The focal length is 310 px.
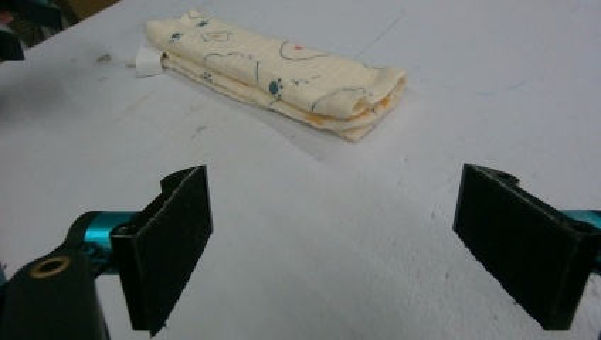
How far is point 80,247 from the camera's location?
0.225ft

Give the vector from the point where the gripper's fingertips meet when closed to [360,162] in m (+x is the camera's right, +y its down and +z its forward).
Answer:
(0.031, -0.011, 0.088)

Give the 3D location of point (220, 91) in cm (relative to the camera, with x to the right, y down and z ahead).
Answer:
(-7.2, -7.1, 27.9)

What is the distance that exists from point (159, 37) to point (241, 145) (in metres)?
0.18

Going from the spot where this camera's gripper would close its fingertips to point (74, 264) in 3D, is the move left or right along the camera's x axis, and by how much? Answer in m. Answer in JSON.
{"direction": "left", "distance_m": 0.053}

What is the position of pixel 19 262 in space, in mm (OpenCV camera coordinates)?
(-190, 63, 207)

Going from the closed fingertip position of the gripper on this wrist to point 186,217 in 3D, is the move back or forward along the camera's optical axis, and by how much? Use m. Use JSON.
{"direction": "back", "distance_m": 0.028}

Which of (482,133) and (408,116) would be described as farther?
(408,116)

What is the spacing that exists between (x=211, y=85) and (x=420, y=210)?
8.40 inches

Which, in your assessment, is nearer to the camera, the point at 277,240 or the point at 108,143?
the point at 277,240

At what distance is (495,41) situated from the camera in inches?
9.94

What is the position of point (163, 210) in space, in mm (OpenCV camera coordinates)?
(-33, 10, 73)

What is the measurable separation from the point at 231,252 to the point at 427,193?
118 millimetres

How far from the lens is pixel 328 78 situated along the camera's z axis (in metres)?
0.23

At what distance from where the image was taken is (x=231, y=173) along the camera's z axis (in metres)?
0.22

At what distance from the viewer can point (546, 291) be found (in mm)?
67

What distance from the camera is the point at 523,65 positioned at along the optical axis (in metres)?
0.23

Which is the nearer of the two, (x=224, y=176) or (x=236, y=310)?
(x=236, y=310)

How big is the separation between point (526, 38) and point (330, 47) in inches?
6.36

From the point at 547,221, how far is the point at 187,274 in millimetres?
88

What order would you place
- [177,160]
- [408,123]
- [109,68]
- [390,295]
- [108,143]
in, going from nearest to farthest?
[390,295] < [408,123] < [177,160] < [108,143] < [109,68]

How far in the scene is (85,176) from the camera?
0.818ft

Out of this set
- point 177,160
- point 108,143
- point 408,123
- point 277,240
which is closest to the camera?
point 277,240

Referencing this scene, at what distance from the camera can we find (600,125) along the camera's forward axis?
0.18m

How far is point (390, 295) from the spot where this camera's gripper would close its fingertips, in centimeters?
7.2

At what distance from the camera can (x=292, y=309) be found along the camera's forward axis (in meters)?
0.15

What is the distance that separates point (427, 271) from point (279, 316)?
75 millimetres
